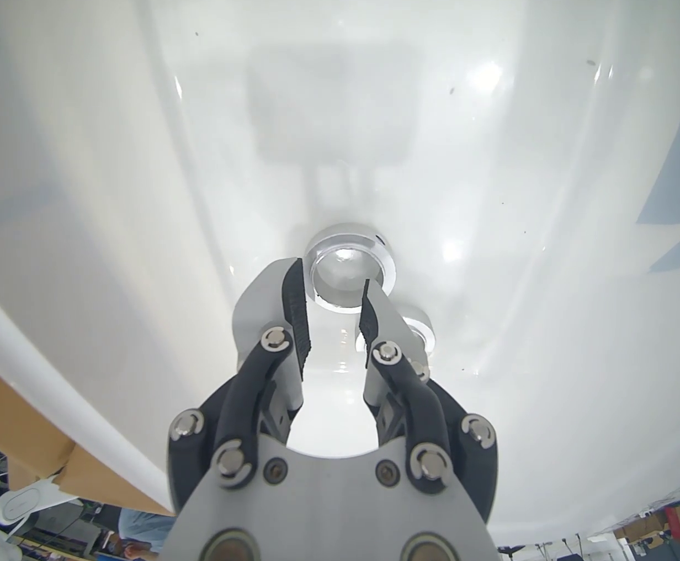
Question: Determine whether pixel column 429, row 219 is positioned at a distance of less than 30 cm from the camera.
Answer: Yes

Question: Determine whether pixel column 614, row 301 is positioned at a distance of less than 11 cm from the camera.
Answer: No

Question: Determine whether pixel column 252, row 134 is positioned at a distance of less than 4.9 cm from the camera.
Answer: No

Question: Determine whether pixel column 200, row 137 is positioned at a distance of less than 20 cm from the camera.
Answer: Yes

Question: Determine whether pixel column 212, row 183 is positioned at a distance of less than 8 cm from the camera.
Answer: No

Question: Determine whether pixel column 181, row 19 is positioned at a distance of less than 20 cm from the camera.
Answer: Yes

